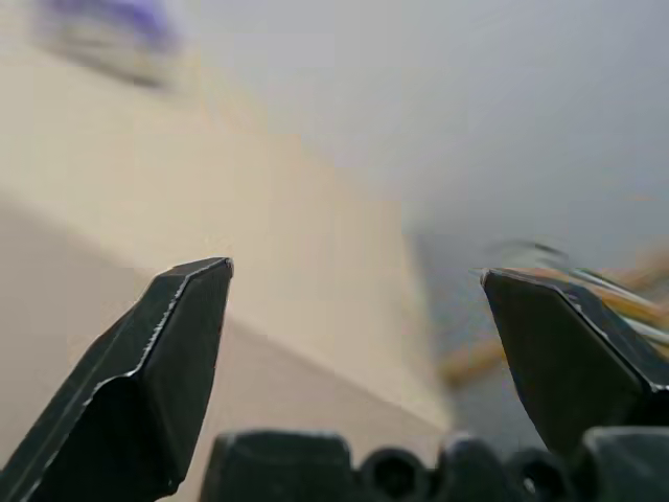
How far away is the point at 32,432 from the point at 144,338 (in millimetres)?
18

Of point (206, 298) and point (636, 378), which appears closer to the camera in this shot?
point (636, 378)

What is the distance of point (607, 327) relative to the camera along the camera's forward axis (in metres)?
0.067

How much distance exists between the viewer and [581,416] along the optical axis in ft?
0.223

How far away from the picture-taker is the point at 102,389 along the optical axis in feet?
0.184

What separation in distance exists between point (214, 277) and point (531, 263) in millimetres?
393

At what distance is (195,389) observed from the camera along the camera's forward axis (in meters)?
0.074

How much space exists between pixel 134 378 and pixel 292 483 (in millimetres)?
27

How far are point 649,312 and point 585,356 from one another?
42.8 centimetres

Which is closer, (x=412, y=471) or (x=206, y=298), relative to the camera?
(x=412, y=471)

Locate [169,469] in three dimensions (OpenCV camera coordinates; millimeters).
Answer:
(-25, 35, 65)

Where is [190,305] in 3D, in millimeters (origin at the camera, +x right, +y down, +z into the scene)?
(-24, 10, 73)

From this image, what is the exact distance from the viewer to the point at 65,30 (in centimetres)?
34.7

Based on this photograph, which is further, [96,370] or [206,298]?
[206,298]

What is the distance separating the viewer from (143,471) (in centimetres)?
6.3

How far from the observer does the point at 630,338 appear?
65 millimetres

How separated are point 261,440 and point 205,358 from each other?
3.4 centimetres

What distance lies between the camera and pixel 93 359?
0.197ft

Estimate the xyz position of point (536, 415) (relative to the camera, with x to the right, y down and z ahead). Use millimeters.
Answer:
(41, 33, 80)

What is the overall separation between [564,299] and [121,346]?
0.244 ft

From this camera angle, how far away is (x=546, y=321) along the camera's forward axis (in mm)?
78
